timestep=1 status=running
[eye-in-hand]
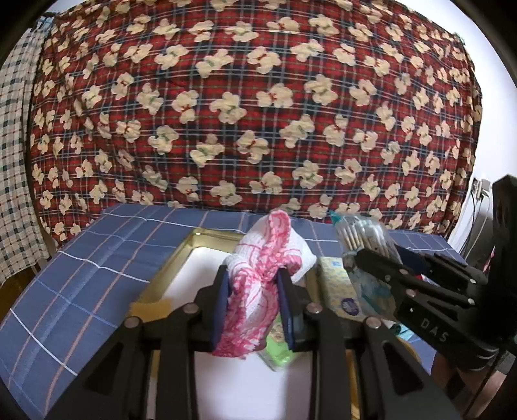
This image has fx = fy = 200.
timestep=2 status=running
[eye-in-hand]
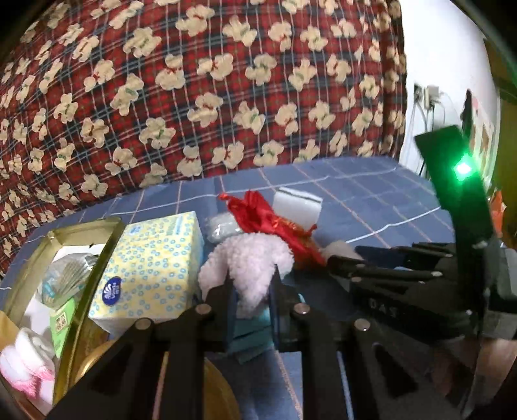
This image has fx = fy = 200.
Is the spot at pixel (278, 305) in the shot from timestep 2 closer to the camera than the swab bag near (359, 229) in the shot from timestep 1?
Yes

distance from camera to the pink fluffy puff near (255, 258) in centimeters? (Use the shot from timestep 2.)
About 10.6cm

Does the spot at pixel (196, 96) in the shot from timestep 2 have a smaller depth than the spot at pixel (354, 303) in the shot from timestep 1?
No

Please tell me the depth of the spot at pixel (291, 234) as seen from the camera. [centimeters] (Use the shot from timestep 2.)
About 15.4cm

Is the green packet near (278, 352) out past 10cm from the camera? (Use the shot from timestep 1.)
Yes

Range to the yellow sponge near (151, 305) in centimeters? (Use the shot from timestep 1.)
About 15.4cm

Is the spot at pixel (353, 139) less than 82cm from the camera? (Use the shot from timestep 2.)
Yes

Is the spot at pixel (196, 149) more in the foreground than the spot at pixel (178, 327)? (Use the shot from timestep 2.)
No

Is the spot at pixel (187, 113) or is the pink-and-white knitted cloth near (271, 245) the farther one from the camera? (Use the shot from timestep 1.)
The spot at pixel (187, 113)

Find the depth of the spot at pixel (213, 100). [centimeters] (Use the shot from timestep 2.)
About 33.8cm

